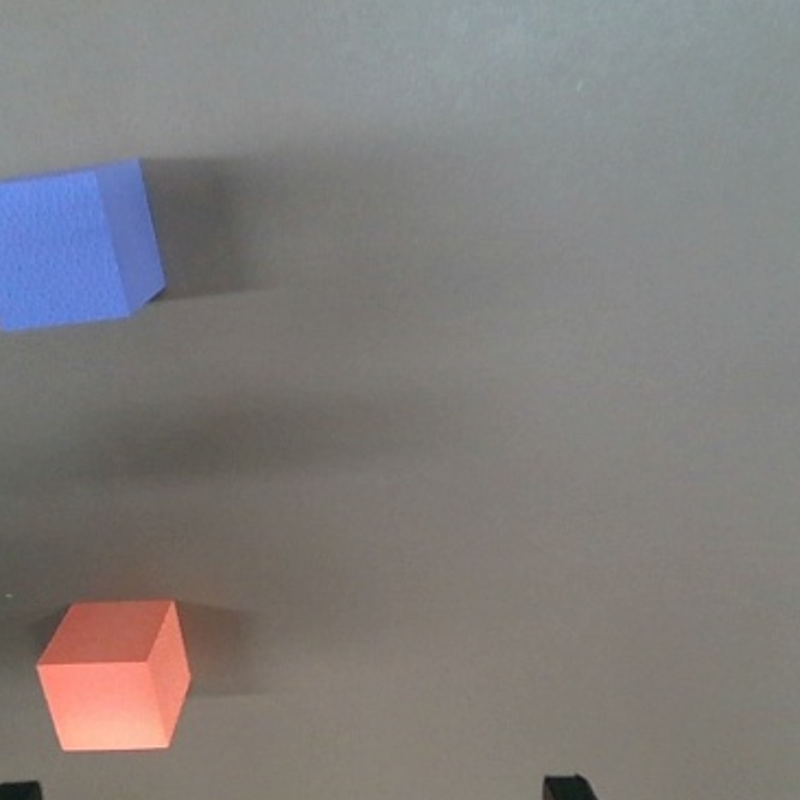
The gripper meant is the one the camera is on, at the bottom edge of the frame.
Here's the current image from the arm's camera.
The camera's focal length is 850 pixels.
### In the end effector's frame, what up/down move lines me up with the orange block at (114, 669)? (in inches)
2.7 in down.

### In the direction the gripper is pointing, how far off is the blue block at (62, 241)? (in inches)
8.0 in.

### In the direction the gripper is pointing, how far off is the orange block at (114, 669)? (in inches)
10.9 in.

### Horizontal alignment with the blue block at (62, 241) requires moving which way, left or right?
Left.

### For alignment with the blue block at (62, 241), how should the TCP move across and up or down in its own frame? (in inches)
4.2 in left / 5.5 in up.

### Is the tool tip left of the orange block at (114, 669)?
No.

